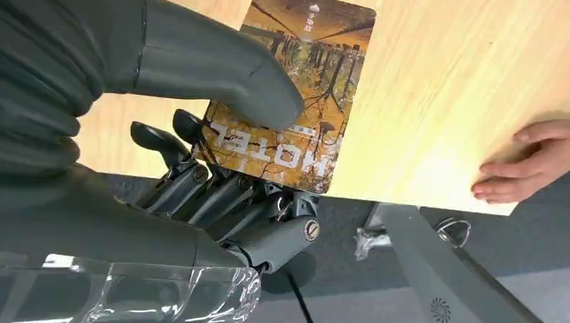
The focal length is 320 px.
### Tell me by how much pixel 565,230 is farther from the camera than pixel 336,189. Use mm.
Around 2049 mm

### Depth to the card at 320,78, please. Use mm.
Around 126 mm

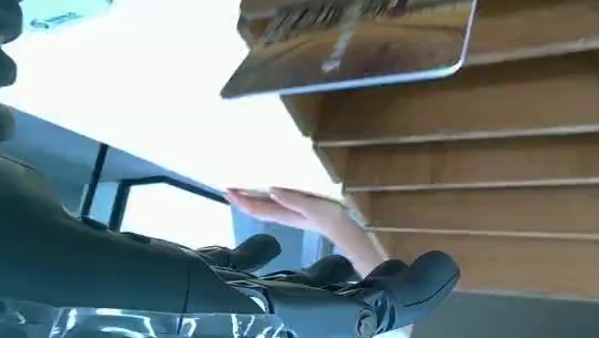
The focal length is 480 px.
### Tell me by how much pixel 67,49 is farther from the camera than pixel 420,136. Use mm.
Around 203 mm

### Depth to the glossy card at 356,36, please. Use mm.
Around 99 mm

